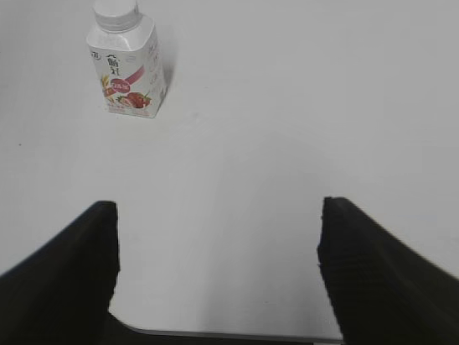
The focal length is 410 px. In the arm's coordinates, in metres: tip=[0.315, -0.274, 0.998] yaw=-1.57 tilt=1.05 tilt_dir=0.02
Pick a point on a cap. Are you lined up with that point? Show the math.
Cap: at (116, 10)
Where the gripper would land if lowered vertically: below the picture
Gap right in the picture ≈ -0.089 m
Gap up in the picture ≈ 0.256 m
Picture right, in the arm's axes = (cos(yaw), sin(yaw)) = (cos(-1.57), sin(-1.57)) = (0.001, -1.000)
Picture up, in the arm's axes = (-sin(yaw), cos(yaw)) = (1.000, 0.001)
Move = gap right × picture right + gap up × picture up = -0.089 × (0.001, -1.000) + 0.256 × (1.000, 0.001) = (0.256, 0.089) m
Target = tip + move = (0.315, -0.274) + (0.256, 0.089) = (0.571, -0.185) m
Distance to move = √(0.256² + 0.089²) = 0.271 m
Lined up (within 0.02 m)? 0.271 ≥ 0.02, so no
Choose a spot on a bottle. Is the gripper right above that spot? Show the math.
Bottle: at (124, 68)
Where the gripper would land if lowered vertically: below the picture
Gap right in the picture ≈ -0.089 m
Gap up in the picture ≈ 0.234 m
Picture right, in the arm's axes = (cos(yaw), sin(yaw)) = (cos(-1.57), sin(-1.57)) = (0.001, -1.000)
Picture up, in the arm's axes = (-sin(yaw), cos(yaw)) = (1.000, 0.001)
Move = gap right × picture right + gap up × picture up = -0.089 × (0.001, -1.000) + 0.234 × (1.000, 0.001) = (0.234, 0.089) m
Target = tip + move = (0.315, -0.274) + (0.234, 0.089) = (0.549, -0.185) m
Distance to move = √(0.234² + 0.089²) = 0.250 m
Lined up (within 0.02 m)? 0.250 ≥ 0.02, so no
